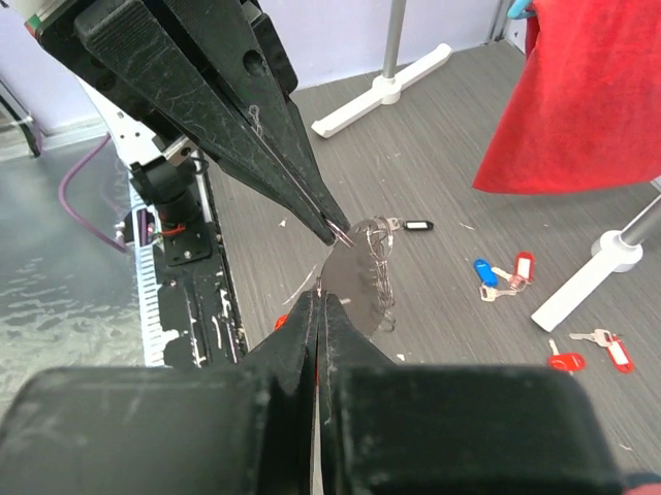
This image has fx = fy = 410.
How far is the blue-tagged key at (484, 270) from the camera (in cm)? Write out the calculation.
Actual size ≈ 4.8 cm
Edges: (477, 258), (494, 287)
Apparent size = √((494 − 477)² + (287 − 258)²) = 34 px
Depth = focal length × actual size / apparent size = 410 × 4.8 / 34 = 57.9 cm
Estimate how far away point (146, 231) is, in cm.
66.4
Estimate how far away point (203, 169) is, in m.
0.720
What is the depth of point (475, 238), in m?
0.626
